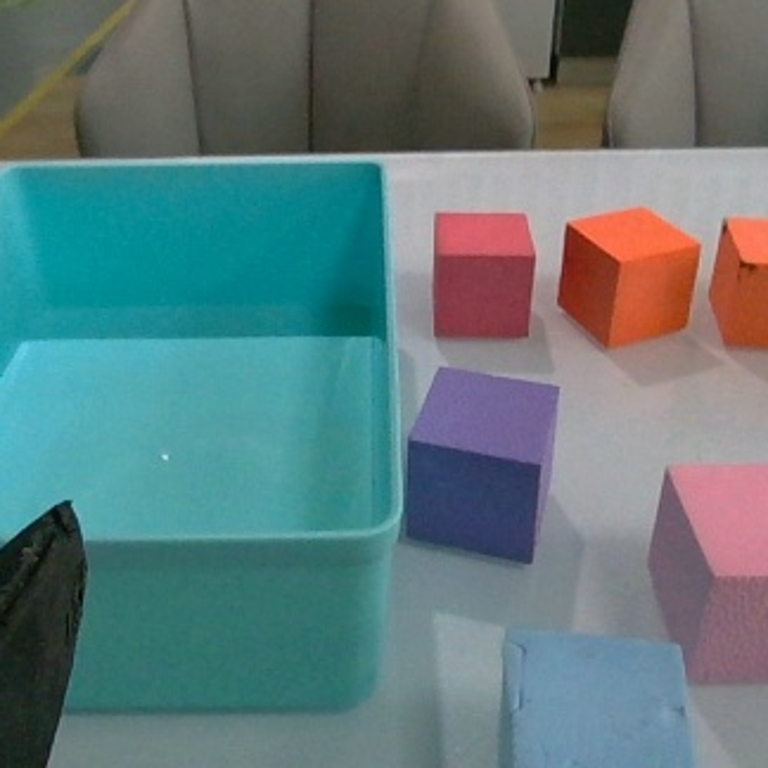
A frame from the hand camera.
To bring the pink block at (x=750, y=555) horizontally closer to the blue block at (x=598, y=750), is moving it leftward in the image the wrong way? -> no
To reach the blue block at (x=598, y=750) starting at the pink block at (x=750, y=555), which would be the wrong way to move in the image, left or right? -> right
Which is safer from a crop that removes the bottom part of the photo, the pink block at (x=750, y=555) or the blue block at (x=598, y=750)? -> the pink block
